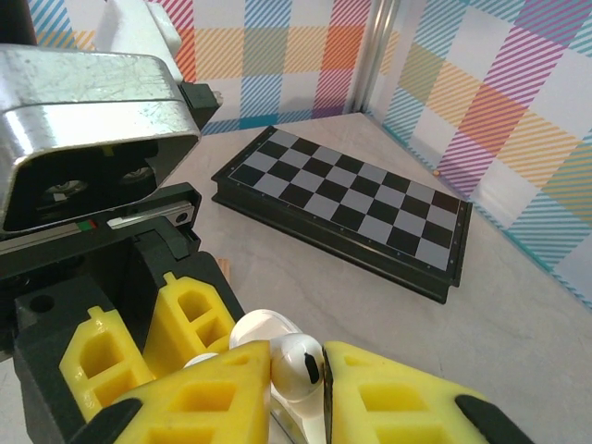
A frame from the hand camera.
distance camera to the point at x=123, y=225 (centimeters)	13
distance from camera to the point at x=505, y=211 (centimeters)	60
distance camera to the point at x=206, y=211 (centimeters)	53
the point at x=21, y=127 observed depth (centimeters)	6
larger camera distance the point at x=35, y=389 or the point at x=16, y=134	point at x=35, y=389
estimated 3D distance, the point at x=21, y=127 to the point at x=452, y=413 (centimeters)	9
spatial distance the point at x=505, y=211 to the point at x=123, y=225 (centimeters)	63
